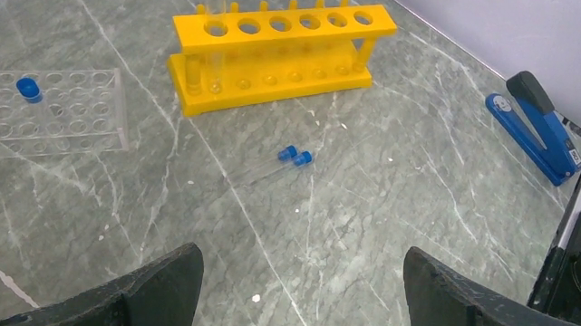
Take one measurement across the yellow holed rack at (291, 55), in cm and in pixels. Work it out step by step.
Physical span: about 25.2 cm
Edges: (167, 65), (395, 27)
Apparent span = sqrt((395 - 167)^2 + (65 - 27)^2) = 231 px
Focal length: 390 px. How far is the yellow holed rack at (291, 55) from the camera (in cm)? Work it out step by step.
Depth = focal length * physical span / apparent span = 390 * 25.2 / 231 = 42.5 cm
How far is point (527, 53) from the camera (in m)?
0.594
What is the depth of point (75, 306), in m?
0.087
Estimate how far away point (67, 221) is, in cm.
33.9
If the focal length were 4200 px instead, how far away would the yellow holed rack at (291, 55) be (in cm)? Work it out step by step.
Depth = focal length * physical span / apparent span = 4200 * 25.2 / 231 = 458.2 cm
